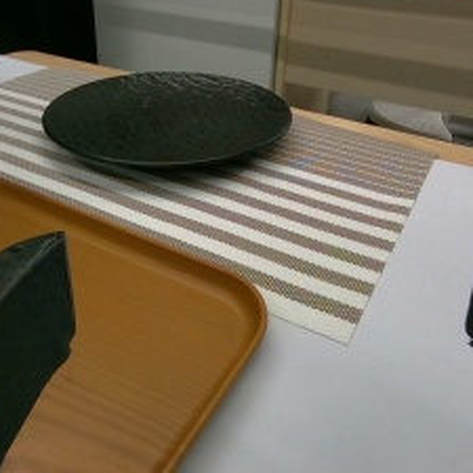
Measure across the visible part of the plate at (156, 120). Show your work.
Physical span ≈ 20.1 cm
Edge pixels: (43, 119), (291, 119)
Span in pixels = 291 - 43 = 248 px
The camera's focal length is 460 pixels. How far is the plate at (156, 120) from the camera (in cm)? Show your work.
Distance = focal length · physical span / span in pixels = 460 · 20.1 / 248 = 37.3 cm
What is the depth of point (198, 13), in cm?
152.2
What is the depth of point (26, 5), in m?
1.330
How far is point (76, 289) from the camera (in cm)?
23.3
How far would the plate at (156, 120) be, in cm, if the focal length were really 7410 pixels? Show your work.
Distance = focal length · physical span / span in pixels = 7410 · 20.1 / 248 = 600.6 cm
